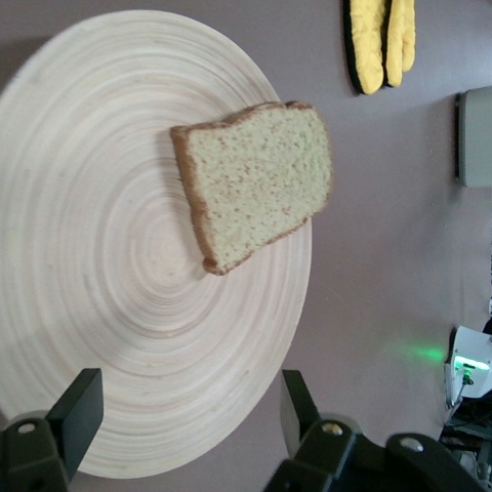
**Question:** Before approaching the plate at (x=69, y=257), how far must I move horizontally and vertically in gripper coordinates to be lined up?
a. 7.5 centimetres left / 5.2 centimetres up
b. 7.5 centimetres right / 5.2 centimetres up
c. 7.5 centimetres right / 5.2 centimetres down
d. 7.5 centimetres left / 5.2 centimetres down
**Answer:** a. 7.5 centimetres left / 5.2 centimetres up

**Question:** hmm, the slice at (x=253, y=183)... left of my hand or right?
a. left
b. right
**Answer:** b. right

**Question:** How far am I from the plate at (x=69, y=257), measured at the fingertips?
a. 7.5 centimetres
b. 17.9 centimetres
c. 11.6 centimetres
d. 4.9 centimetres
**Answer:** c. 11.6 centimetres

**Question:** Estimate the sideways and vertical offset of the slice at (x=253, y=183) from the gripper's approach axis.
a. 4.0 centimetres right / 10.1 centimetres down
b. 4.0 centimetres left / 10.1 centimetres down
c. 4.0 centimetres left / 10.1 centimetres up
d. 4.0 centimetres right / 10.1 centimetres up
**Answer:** d. 4.0 centimetres right / 10.1 centimetres up

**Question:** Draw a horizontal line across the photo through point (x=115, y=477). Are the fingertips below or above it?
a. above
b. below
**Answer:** a. above

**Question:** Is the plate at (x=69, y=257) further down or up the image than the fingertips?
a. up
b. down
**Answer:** a. up

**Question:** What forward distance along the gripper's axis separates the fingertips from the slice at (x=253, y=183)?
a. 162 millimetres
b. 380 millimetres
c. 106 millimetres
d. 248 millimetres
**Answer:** a. 162 millimetres

